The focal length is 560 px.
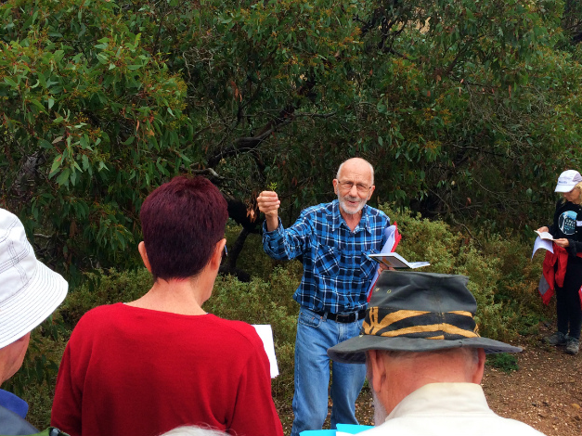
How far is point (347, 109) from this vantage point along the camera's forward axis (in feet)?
20.8

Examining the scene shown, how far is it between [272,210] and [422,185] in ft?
13.8

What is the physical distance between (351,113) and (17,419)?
5.57 metres

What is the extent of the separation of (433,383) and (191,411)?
729mm

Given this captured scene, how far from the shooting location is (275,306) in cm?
536

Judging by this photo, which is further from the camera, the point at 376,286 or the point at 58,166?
the point at 58,166

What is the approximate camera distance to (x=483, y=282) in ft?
19.5

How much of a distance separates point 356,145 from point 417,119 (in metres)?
0.73

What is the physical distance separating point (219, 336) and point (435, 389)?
2.16 feet

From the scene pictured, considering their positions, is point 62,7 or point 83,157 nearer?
point 83,157

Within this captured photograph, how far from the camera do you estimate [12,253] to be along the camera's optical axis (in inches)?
57.1

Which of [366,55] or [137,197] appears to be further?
[366,55]

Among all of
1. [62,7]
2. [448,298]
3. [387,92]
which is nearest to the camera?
[448,298]

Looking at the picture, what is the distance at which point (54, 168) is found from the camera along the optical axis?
9.94 ft

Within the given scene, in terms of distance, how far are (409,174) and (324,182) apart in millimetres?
1038

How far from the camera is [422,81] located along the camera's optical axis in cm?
582

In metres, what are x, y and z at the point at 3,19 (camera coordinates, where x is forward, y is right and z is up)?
(3.49, -1.74, 1.21)

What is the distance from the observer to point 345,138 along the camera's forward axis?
6469mm

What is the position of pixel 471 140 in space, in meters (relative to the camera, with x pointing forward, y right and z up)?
(6.99, 2.27, 0.98)

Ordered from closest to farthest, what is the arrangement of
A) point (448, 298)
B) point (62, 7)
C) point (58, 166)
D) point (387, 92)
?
point (448, 298)
point (58, 166)
point (62, 7)
point (387, 92)

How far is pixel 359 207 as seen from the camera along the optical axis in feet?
11.0

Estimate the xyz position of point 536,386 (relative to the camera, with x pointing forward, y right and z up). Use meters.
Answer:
(5.13, 2.28, -1.57)

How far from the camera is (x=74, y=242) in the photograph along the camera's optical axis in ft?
13.1
